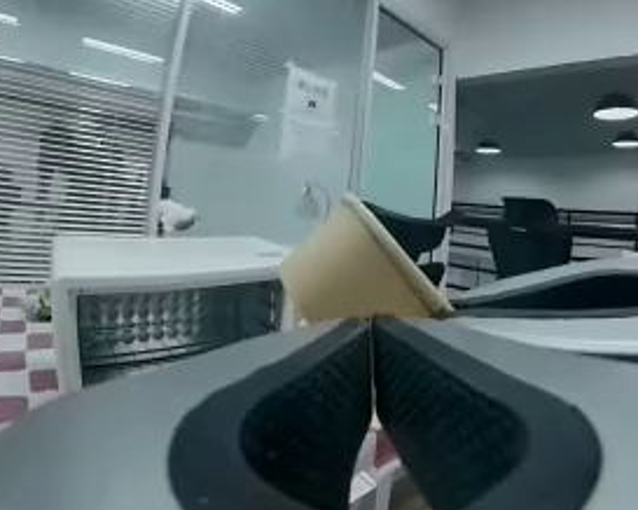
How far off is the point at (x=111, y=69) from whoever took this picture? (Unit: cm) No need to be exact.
101 cm
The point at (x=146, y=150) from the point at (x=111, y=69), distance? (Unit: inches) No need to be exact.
12 in
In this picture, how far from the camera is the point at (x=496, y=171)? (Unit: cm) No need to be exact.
565 cm
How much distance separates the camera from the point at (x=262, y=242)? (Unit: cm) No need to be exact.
75 cm
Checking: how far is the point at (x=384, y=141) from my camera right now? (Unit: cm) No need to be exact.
201 cm
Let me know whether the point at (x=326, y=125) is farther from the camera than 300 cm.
no
